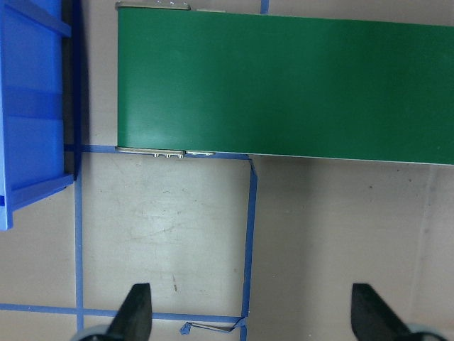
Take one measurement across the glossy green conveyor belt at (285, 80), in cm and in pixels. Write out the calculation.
True span ≈ 14.9 cm
Edges: (282, 154), (289, 17)
Span in pixels = √((289 - 282)² + (154 - 17)²) = 137 px
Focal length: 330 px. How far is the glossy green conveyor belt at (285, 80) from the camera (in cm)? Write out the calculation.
Depth = focal length · true span / span in pixels = 330 · 14.9 / 137 = 35.9 cm
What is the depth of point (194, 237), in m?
0.46
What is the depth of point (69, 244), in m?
0.47
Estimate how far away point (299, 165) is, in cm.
44.8
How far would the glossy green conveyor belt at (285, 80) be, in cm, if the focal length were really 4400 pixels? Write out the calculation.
Depth = focal length · true span / span in pixels = 4400 · 14.9 / 137 = 478.5 cm
